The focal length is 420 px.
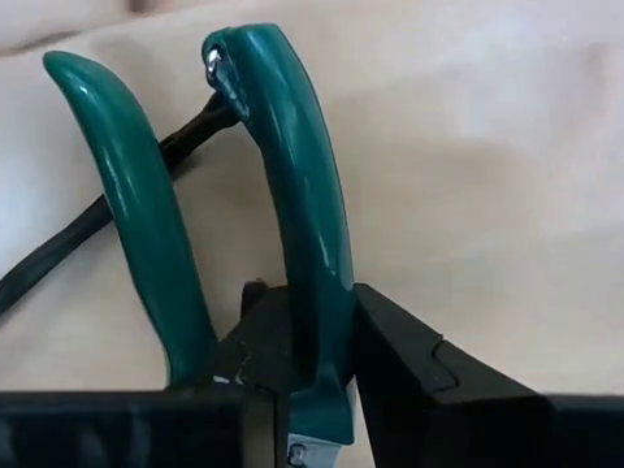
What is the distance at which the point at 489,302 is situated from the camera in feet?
0.357

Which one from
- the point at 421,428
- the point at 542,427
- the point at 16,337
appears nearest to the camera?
the point at 542,427

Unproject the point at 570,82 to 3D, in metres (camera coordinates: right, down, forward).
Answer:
(0.052, -0.031, 0.089)

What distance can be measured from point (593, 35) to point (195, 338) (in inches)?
3.99

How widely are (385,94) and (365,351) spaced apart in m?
0.051

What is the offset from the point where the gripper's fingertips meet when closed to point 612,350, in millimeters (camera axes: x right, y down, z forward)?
(80, 12, 10)

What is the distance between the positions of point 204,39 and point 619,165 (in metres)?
0.093

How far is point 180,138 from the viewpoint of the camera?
0.276 ft

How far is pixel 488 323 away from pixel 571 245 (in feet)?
0.089

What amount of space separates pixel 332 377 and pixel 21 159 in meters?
0.080

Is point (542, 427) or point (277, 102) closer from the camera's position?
point (542, 427)

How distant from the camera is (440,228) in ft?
0.326

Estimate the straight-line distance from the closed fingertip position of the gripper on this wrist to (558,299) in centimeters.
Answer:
6.1

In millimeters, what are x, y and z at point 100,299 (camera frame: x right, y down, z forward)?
(-50, 15, 95)

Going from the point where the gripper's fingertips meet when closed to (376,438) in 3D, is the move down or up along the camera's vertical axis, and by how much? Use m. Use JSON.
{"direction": "down", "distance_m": 0.018}

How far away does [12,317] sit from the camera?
0.317 ft

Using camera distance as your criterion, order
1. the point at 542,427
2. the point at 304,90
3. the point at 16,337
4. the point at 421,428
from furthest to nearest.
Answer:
the point at 16,337, the point at 304,90, the point at 421,428, the point at 542,427

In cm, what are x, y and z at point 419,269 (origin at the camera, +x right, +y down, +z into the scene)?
(2.6, 0.9, 10.3)

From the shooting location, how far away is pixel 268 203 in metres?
0.095

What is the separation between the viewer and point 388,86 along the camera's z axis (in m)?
0.086

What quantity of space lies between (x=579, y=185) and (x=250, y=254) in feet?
0.250

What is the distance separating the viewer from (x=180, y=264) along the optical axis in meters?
0.084

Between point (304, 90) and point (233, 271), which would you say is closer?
point (304, 90)

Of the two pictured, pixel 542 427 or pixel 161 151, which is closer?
pixel 542 427

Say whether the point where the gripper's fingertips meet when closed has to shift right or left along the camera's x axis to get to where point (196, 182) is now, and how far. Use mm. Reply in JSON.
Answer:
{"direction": "left", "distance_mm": 27}

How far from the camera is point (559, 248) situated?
4.12 inches

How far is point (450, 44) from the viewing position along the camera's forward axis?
8.4cm
